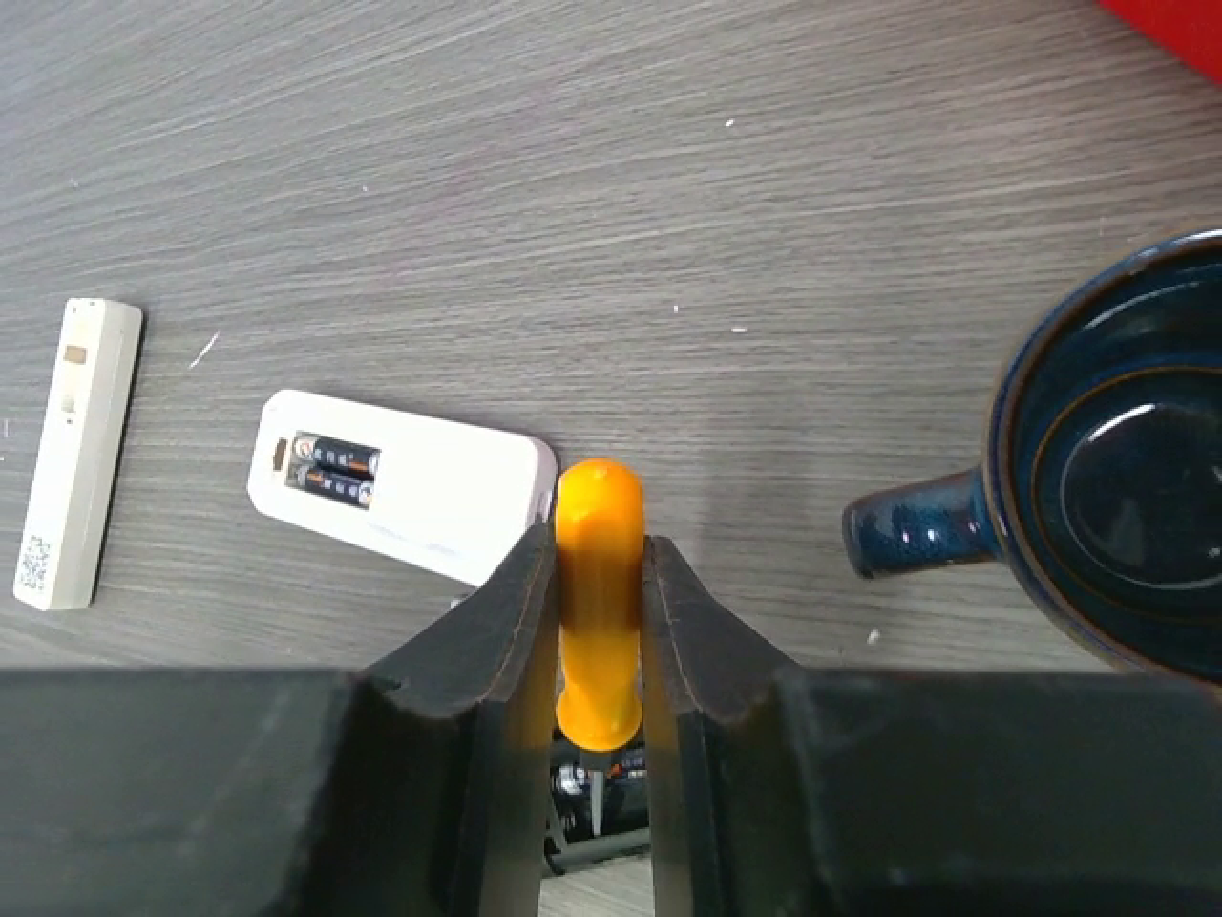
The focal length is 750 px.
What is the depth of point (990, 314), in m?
0.183
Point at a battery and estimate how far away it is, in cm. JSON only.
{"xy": [333, 453], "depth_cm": 26.2}
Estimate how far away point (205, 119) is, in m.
0.361
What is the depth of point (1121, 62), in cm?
17.5
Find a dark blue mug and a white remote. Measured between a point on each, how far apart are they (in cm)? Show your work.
Dark blue mug: at (1093, 495), depth ≈ 16.2 cm
White remote: at (100, 339), depth ≈ 34.9 cm
Difference in the image plane ≈ 35.3 cm
Depth difference = 34.9 - 16.2 = 18.7 cm
Distance = √(difference in the image plane² + depth difference²) = √(35.3² + 18.7²) = 39.9 cm
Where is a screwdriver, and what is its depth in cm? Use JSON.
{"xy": [600, 501], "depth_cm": 12.7}
